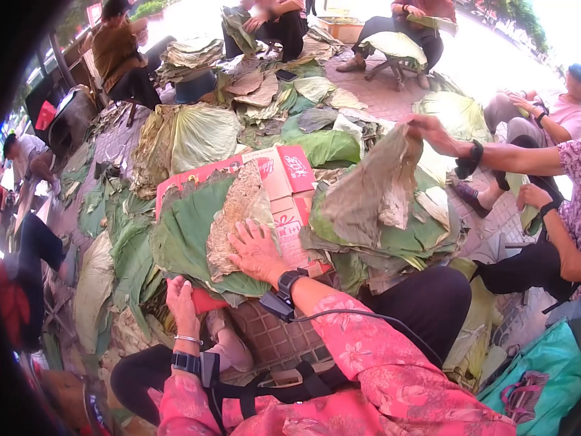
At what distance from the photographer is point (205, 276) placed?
0.459 m

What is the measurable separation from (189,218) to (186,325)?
261 mm

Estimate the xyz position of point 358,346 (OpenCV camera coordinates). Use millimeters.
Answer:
(83, 169, 249)

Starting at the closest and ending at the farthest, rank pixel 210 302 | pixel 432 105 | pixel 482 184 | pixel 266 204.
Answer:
pixel 210 302
pixel 266 204
pixel 482 184
pixel 432 105

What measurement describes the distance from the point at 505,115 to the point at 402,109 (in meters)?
0.646

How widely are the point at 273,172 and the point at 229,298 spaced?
348mm

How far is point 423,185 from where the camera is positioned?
56.4 cm

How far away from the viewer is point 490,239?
701 millimetres

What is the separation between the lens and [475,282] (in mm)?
464

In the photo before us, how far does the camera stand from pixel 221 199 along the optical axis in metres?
0.555

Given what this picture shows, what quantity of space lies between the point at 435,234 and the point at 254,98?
1007 mm

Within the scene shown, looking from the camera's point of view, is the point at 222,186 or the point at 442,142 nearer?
the point at 442,142

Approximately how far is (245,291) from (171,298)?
163 mm

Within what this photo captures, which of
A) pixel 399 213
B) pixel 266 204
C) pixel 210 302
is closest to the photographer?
pixel 399 213

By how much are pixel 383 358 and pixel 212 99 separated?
141.7cm

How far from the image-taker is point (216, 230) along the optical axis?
1.713ft

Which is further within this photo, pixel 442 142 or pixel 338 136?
pixel 338 136

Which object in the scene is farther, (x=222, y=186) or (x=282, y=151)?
(x=282, y=151)

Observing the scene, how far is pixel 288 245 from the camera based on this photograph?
1.703 feet

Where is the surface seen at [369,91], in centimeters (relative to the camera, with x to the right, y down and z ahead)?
(45.0, -77.9, 114.1)

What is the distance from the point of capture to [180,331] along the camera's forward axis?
345 millimetres

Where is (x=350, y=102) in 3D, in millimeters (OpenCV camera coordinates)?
(291, -608, 1024)

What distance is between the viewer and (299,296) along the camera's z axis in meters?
0.382
